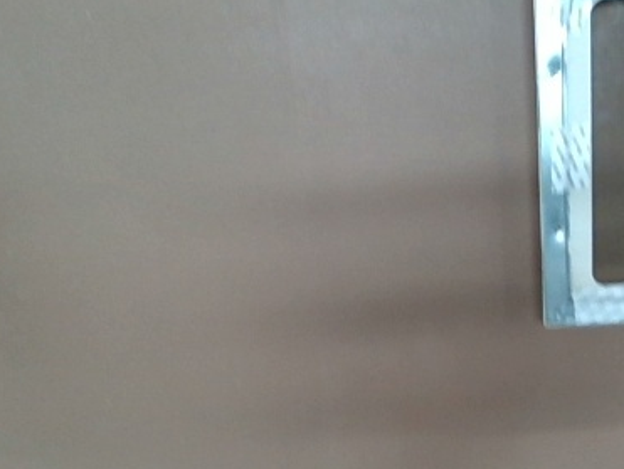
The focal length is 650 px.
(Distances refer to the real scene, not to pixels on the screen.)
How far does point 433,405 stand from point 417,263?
143mm

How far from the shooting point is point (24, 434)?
0.677 meters

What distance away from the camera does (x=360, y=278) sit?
0.580m

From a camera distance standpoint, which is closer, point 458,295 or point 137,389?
point 458,295

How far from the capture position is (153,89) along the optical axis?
572 millimetres

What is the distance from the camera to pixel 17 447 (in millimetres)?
683

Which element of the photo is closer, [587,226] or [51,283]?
[587,226]

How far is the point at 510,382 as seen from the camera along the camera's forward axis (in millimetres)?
580

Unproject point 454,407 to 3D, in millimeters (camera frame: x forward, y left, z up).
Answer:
(595, -135, -165)

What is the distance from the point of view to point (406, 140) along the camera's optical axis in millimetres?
546

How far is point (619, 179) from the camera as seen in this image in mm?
523

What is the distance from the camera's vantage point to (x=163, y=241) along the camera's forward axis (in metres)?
0.603

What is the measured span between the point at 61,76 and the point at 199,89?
116 millimetres

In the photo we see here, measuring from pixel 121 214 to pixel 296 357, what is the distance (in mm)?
201

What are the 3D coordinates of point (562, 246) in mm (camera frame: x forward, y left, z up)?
(508, -204, -9)

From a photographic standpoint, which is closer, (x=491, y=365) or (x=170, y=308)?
(x=491, y=365)

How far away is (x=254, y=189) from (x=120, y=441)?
0.296 metres

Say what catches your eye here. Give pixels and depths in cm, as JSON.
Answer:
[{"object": "oven door", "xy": [564, 155], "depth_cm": 49.1}]
